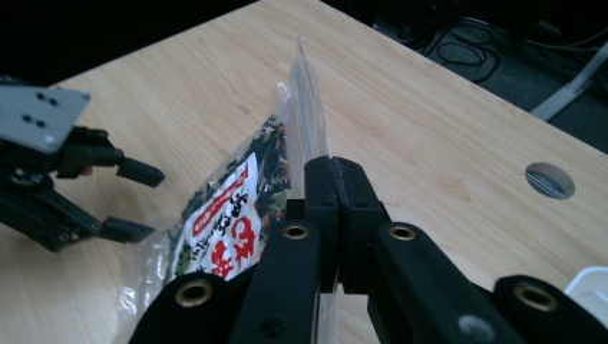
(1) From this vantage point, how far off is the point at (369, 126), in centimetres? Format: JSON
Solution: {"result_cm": 39.0}
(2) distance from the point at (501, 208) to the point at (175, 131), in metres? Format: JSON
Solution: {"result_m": 0.384}
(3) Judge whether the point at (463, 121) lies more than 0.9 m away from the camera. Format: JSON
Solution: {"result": false}
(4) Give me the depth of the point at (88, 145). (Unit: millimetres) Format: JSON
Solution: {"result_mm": 273}
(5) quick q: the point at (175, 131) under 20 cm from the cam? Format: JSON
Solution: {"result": false}
